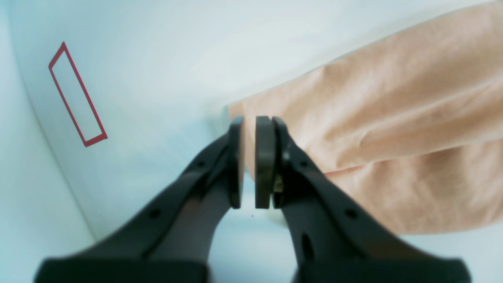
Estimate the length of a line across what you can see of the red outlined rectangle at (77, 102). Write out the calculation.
Real size ≈ 16.7 cm
Edges: (55, 54), (96, 142)
Size in the image = √((96 - 55)² + (142 - 54)²) = 97 px
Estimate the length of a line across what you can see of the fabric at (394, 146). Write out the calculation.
Real size ≈ 15.2 cm
Edges: (363, 48), (423, 233)
Size in the image = √((423 - 363)² + (233 - 48)²) = 194 px
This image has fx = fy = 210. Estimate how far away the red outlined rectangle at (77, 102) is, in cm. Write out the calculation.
Distance from the camera = focal length × real size / size in the image = 210 × 16.7 / 97 = 36.2 cm
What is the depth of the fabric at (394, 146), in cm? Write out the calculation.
Distance from the camera = focal length × real size / size in the image = 210 × 15.2 / 194 = 16.5 cm
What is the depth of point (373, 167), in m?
0.17
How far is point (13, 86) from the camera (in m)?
0.43
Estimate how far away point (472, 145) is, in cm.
14.0
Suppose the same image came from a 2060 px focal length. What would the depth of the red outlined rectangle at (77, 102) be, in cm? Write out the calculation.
Distance from the camera = focal length × real size / size in the image = 2060 × 16.7 / 97 = 354.7 cm
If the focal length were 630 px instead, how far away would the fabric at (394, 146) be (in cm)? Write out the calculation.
Distance from the camera = focal length × real size / size in the image = 630 × 15.2 / 194 = 49.4 cm
